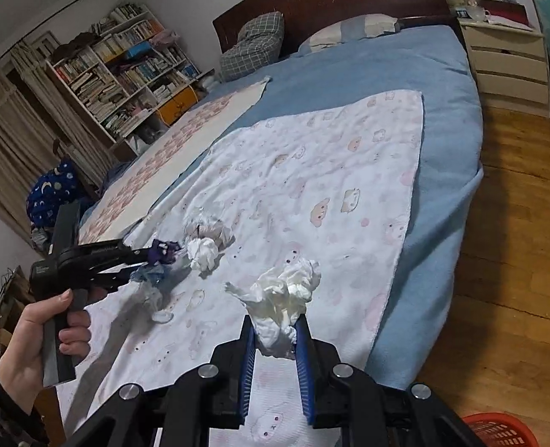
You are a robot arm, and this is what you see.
| distance the bookshelf located at column 121, row 79 to the blue bedspread located at column 400, row 66 | 2.344 m. |
| distance the white crumpled tissue located at column 285, row 294 to the white tissue ball located at column 202, row 254 | 0.195 m. |
| distance pixel column 88, row 218 to the purple wrapper located at column 161, row 253 | 1.206 m. |
| distance the crumpled grey paper located at column 210, row 227 to pixel column 453, row 202 | 0.283 m. |
| distance pixel column 203, row 264 to pixel column 197, row 99 | 2.294 m. |
| distance pixel column 472, row 169 to pixel column 427, row 394 | 0.310 m. |
| viewer distance to the white crumpled tissue located at column 285, row 294 | 0.118 m. |
